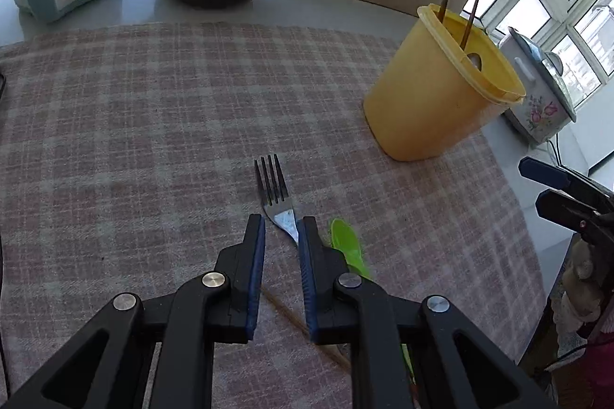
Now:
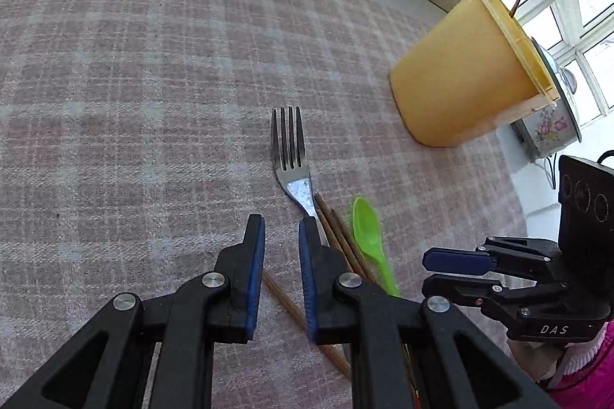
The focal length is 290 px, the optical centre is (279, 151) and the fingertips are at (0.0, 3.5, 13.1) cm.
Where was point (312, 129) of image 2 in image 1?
[292, 168]
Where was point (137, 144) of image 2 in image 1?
[155, 200]
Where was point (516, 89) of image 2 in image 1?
[468, 104]
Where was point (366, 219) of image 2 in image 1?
[344, 236]
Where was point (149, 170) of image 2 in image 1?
[167, 218]
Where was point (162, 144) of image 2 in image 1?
[174, 197]
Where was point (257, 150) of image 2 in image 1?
[247, 193]
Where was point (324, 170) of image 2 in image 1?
[305, 200]
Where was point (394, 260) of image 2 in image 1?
[376, 267]
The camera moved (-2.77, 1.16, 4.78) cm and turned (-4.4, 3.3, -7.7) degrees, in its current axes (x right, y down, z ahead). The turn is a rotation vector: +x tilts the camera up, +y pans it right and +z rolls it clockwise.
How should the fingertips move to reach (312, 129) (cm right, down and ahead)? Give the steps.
In image 1: (292, 168)
Lens distortion: small
Corrected for the turn = (292, 168) rotated by (4.4, -3.3, 7.7) degrees = (274, 146)
Shift in x = 274 - 312 = -38 px
Pixels from centre = 274 - 279 = -5 px
Depth = (focal length * move right - pixels from centre * move ahead) / shift = (290 * (-2.77) - (-5) * 4.78) / (-38) = (-803.3 - (-23.9)) / (-38) = -779.4 / (-38) = 20.5 cm
Right of the camera = (x - centre x) * depth / focal length = (312 - 279) * 20.5 / 290 = 2.3 cm
Down from the camera = (y - centre y) * depth / focal length = (129 - 151) * 20.5 / 290 = -1.6 cm
From the fingertips = (right, down, depth) - fingertips = (2.3, -1.6, 20.5) - (0.0, 3.5, 13.1) = (2.3, -5.1, 7.4) cm
Between the fingers? no
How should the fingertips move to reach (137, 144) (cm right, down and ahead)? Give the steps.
In image 1: (155, 200)
Lens distortion: too large to triangulate
Depth: about 14.6 cm
Right of the camera: about -7.8 cm
Down from the camera: about -0.4 cm
From the fingertips = (right, down, depth) - fingertips = (-7.8, -0.4, 14.6) - (0.0, 3.5, 13.1) = (-7.8, -3.9, 1.5) cm
Between the fingers? no
